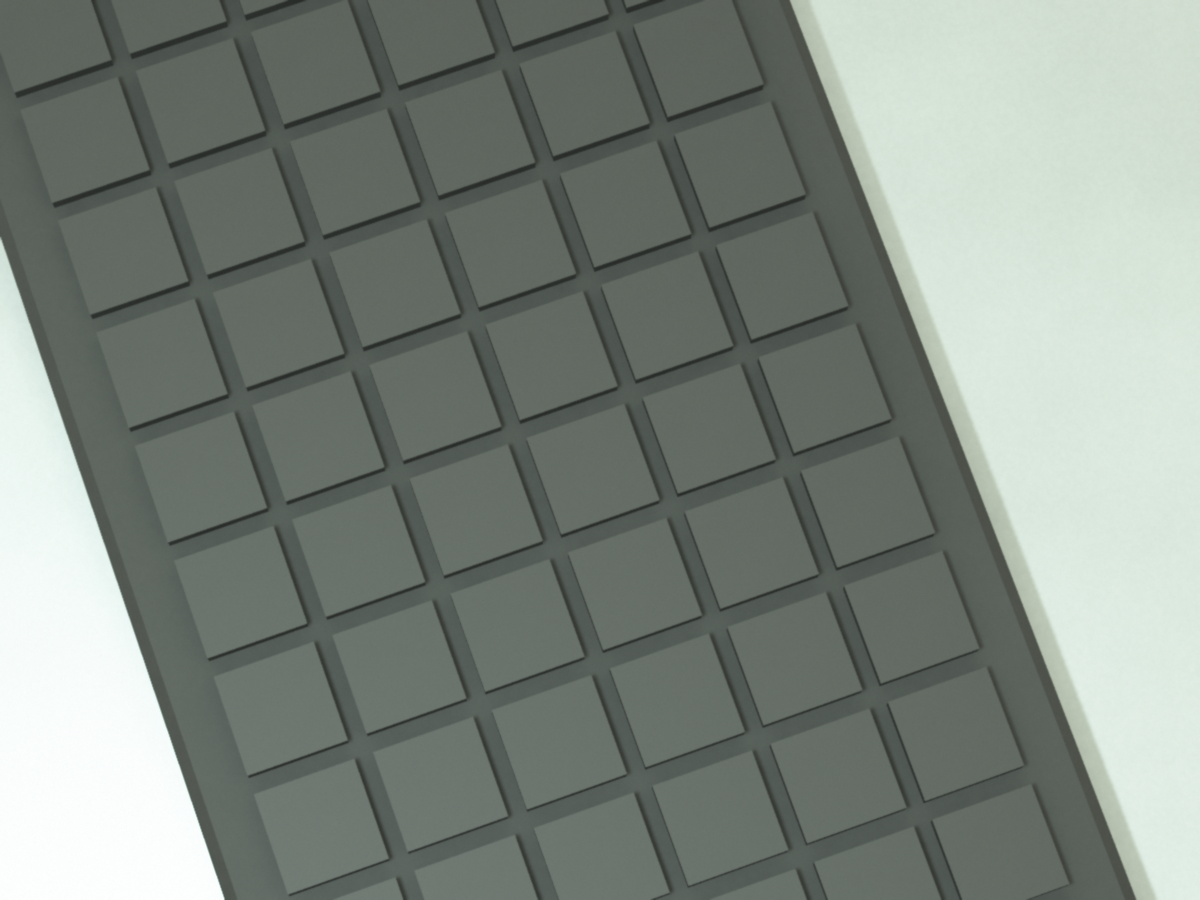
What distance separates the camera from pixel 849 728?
594mm

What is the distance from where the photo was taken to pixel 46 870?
0.61 meters

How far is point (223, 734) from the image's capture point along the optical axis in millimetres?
596

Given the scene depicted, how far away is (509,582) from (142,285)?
7.4cm

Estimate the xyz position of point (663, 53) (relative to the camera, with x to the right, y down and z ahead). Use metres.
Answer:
(0.010, -0.062, 0.616)

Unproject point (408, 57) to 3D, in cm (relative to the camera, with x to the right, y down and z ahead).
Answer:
(-3.0, -6.2, 61.6)

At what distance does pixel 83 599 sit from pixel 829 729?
0.12 m

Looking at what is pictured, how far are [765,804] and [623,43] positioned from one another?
123 mm

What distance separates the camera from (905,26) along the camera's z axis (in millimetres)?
636

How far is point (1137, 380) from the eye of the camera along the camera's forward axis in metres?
0.62

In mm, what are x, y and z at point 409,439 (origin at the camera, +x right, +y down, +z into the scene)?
(-29, -2, 603)

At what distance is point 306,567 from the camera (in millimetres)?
602

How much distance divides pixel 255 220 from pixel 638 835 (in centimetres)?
11.3

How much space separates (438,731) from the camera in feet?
1.95

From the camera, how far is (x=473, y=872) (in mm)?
589

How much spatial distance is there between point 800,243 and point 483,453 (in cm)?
5.9

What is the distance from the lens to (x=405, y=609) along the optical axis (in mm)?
600

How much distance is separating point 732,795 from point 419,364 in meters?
0.08
